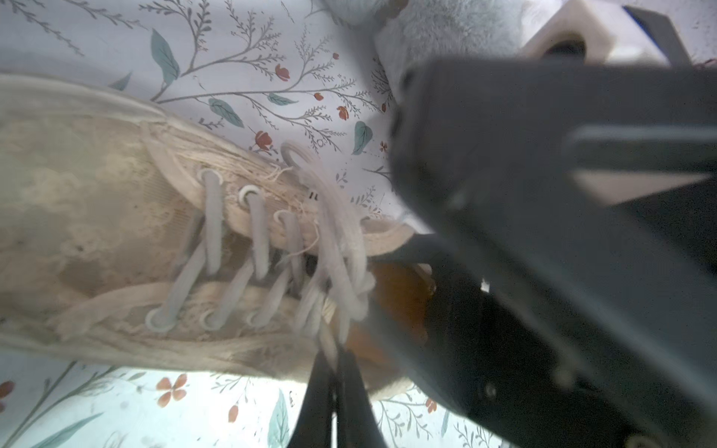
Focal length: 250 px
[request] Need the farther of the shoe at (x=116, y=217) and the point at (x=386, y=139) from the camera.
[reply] the point at (x=386, y=139)
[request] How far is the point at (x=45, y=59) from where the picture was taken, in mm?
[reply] ~113 mm
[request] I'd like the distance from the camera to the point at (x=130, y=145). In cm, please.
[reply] ~12 cm
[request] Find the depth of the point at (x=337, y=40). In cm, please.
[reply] ~21 cm
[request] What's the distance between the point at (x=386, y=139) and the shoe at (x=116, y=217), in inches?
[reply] ~8 in
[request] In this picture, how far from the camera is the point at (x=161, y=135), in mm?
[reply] ~126 mm
